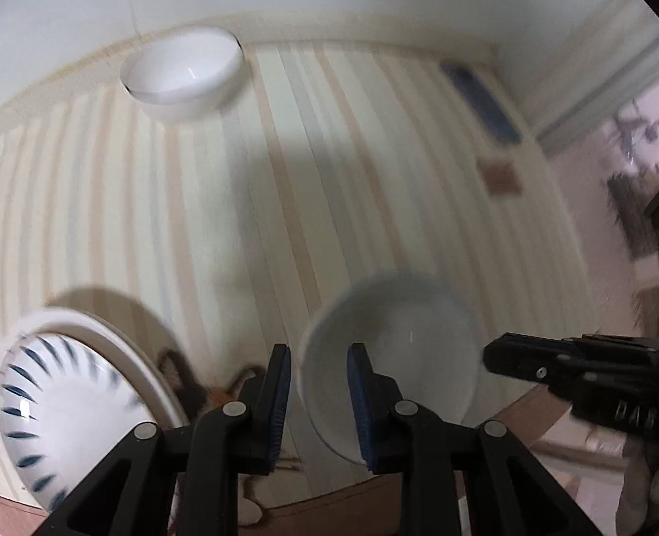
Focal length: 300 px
Operator: Please report the distance between the lens and point [447, 188]. (in centimeters) Tell me briefly.
Robot: Roughly 29.6 centimeters from the viewpoint.
Operator: Point [190, 144] or point [560, 232], which one's closer? Tell me briefly.
Robot: Point [190, 144] is nearer the lens.
Operator: Where in the image do you see the blue phone, and how far from the camera (in centimeters)?
Robot: [484, 101], 35.9 centimeters
Operator: Locate a striped tablecloth with one point.
Robot: [314, 178]
